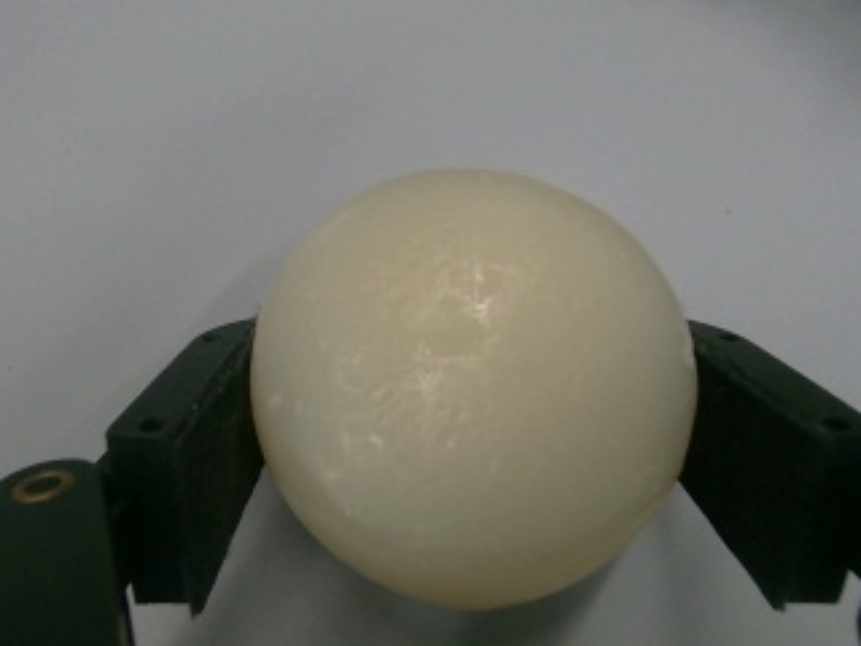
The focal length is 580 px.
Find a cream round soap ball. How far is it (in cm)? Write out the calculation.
Location: (474, 364)
Opposite edges: (316, 230), (626, 540)
Apparent size = sqrt((626 - 316)^2 + (540 - 230)^2) = 438 px
Physical size ≈ 5.7 cm
Depth = focal length * physical size / apparent size = 580 * 5.7 / 438 = 7.5 cm
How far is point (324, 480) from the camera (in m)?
0.069
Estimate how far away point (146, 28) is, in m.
0.153
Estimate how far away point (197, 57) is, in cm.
14.9
